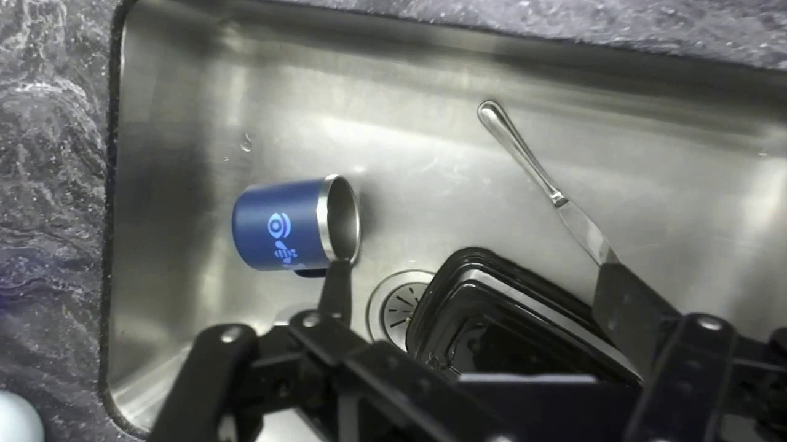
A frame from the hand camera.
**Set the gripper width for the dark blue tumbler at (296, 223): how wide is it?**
about 8.6 cm

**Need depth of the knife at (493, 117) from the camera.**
about 42.6 cm

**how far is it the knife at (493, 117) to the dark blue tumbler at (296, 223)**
about 21.0 cm

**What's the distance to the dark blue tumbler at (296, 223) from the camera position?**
about 42.4 cm

